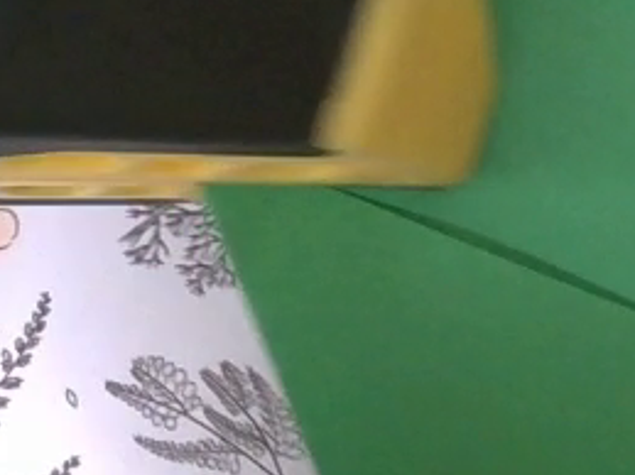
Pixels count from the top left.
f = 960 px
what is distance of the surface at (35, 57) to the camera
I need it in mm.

Roughly 74 mm.

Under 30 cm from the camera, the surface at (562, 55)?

yes

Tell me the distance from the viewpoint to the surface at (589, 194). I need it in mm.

Its depth is about 140 mm.

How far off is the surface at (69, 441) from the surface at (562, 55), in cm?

Around 9.8 cm, point to point.

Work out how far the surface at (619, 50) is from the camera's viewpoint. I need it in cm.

Close to 14.1 cm.

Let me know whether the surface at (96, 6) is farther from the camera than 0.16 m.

no

